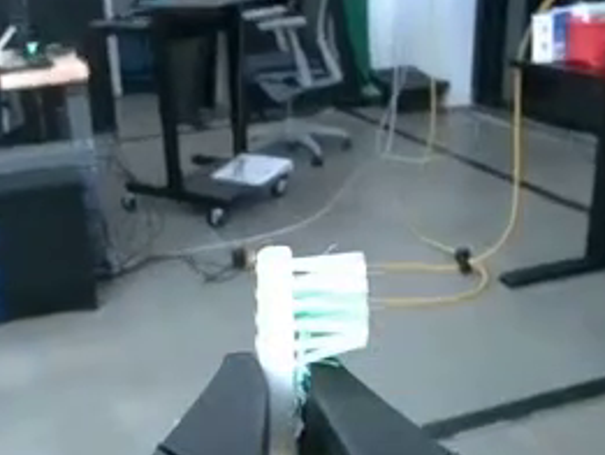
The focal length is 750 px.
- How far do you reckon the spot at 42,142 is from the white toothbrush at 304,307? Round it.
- 2.8 m
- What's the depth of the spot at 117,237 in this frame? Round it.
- 3.1 m
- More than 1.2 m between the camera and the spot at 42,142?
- yes
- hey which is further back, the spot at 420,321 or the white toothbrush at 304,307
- the spot at 420,321
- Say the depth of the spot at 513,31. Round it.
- 5.0 m
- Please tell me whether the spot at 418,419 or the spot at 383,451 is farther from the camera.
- the spot at 418,419
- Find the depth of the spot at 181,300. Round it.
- 2.7 m
